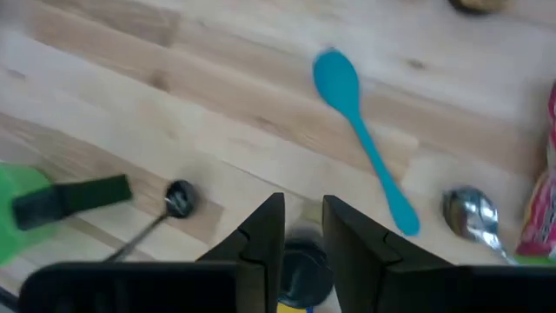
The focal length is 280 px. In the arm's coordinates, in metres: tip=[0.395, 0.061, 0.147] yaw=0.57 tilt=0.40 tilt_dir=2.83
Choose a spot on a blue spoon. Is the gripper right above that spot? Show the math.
Blue spoon: pixel (363, 137)
Spot straight below the gripper: (334, 169)
Offset right in the image ~ 0.025 m
Offset up in the image ~ 0.029 m
Image right, in the arm's axes = (cos(yaw), sin(yaw)) = (cos(0.57), sin(0.57)) = (0.842, 0.540)
Image up, in the arm's axes = (-sin(yaw), cos(yaw)) = (-0.540, 0.842)
Move = offset right * image right + offset up * image up = 0.025 * (0.842, 0.540) + 0.029 * (-0.540, 0.842) = (0.005, 0.038) m
Goal = tip + move = (0.395, 0.061) + (0.005, 0.038) = (0.400, 0.099) m
Length of the move = sqrt(0.005**2 + 0.038**2) = 0.038 m
Lined up (within 0.02 m)? 0.038 >= 0.02, so no
